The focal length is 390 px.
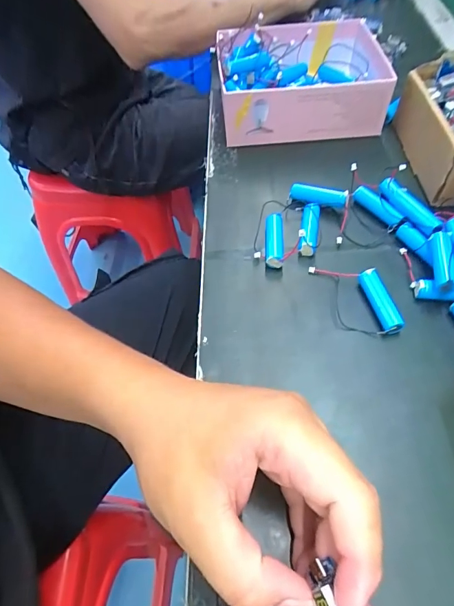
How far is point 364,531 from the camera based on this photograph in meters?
0.14

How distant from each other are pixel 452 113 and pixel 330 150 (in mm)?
112

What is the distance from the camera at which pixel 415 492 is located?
8.88 inches

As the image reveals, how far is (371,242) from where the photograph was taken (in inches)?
13.15

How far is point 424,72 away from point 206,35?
0.29 m

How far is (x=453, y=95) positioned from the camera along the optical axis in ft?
1.16

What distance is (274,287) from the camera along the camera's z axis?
315mm

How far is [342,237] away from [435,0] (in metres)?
0.52

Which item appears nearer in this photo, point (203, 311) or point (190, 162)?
point (203, 311)

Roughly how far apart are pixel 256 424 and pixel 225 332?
0.12m

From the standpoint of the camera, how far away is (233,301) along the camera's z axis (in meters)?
0.30

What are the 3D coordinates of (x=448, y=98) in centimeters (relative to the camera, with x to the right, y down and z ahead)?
(19.8, -18.3, 35.4)

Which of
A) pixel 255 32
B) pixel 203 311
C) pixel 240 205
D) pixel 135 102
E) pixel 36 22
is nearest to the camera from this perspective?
pixel 203 311

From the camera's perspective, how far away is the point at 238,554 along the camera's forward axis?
0.517 feet

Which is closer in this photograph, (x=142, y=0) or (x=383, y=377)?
(x=383, y=377)

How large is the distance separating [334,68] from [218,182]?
21.8 cm

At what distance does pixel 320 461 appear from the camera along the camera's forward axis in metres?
0.16

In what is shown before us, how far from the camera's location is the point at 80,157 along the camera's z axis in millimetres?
763

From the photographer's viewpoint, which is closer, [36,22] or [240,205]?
[240,205]

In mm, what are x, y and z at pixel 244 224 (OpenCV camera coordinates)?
(15, -68, 342)

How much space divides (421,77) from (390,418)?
33.3 centimetres

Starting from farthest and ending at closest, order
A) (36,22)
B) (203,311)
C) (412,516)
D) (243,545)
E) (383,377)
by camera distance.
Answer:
(36,22) > (203,311) > (383,377) > (412,516) > (243,545)

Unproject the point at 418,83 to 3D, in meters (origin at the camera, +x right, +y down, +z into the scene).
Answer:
(0.179, -0.205, 0.369)
